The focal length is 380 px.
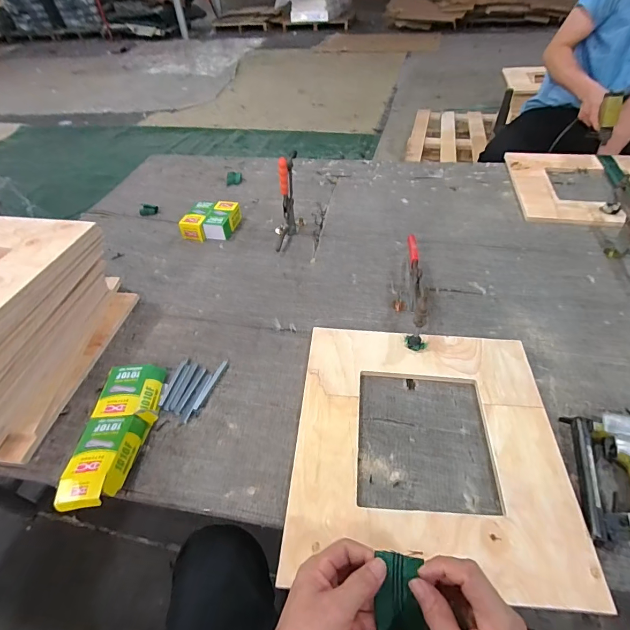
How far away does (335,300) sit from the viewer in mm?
855

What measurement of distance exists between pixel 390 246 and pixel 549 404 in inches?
20.10

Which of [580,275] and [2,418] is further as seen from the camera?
[580,275]

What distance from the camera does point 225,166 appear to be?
132.5 cm

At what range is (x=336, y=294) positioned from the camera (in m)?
0.868

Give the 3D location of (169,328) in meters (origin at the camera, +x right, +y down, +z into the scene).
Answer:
(-0.318, 0.029, 0.819)

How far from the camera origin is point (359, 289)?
0.873 meters

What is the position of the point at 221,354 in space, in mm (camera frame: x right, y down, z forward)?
(-189, 79, 758)

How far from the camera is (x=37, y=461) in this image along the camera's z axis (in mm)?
622

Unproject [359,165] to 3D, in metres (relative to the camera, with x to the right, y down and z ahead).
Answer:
(0.156, -0.521, 1.313)

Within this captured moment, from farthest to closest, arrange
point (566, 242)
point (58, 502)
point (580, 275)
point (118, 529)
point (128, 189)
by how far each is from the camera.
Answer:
1. point (128, 189)
2. point (118, 529)
3. point (566, 242)
4. point (580, 275)
5. point (58, 502)

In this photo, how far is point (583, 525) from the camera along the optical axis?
49.8 centimetres

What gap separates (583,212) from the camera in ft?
3.313

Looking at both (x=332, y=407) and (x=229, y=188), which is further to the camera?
(x=229, y=188)

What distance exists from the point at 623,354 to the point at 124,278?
1086mm

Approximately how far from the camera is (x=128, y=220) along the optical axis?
44.23 inches

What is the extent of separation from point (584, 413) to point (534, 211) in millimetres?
634

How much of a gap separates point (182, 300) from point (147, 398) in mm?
275

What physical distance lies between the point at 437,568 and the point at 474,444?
0.301 metres

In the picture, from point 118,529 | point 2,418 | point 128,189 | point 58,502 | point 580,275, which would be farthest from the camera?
point 128,189

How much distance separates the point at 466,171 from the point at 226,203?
2.566 feet

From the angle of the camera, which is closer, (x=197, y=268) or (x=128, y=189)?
(x=197, y=268)

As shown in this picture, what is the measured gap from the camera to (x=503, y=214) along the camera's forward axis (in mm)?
1065
